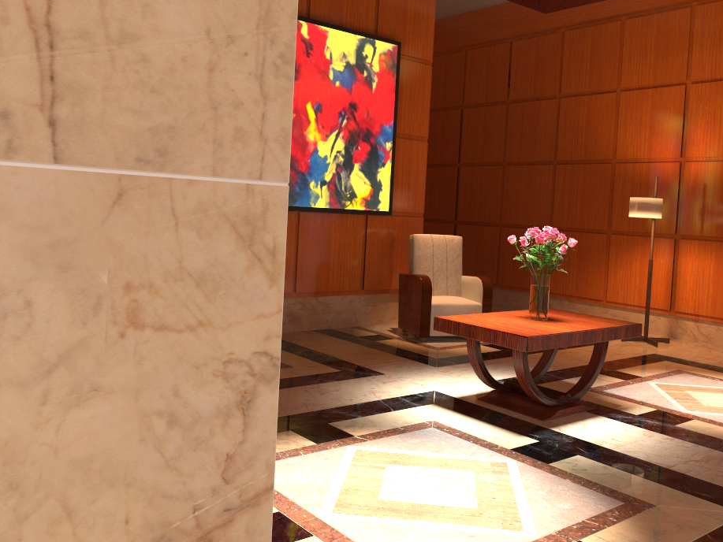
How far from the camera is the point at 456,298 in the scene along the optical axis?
6.60 m

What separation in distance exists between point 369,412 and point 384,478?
100cm

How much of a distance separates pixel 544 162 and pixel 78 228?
8.33 m

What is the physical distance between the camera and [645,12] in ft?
24.4

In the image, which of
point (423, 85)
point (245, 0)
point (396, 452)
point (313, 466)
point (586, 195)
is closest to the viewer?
point (245, 0)

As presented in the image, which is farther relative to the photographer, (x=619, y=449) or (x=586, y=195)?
(x=586, y=195)

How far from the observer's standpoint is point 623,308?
7763 millimetres

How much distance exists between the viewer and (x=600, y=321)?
4.47 m

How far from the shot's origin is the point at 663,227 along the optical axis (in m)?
7.31

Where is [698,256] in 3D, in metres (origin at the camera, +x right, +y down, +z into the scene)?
(3.42, -0.15, 7.03)

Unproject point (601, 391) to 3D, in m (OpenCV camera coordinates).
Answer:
(1.66, 0.84, 4.85)

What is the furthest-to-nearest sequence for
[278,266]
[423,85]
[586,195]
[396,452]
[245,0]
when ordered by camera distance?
[586,195] > [423,85] > [396,452] > [278,266] > [245,0]

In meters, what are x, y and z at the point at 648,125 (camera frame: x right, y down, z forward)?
(3.10, -1.57, 7.41)

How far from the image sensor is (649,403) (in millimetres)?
4594

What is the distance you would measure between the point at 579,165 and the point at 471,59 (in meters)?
2.36

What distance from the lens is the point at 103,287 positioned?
71cm

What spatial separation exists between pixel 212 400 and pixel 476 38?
936cm

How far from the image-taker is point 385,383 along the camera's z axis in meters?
4.79

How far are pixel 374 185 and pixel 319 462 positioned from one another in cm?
400

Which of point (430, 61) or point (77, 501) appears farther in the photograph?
point (430, 61)

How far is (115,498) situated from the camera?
0.74m

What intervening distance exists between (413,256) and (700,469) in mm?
3725

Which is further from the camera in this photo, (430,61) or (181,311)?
(430,61)
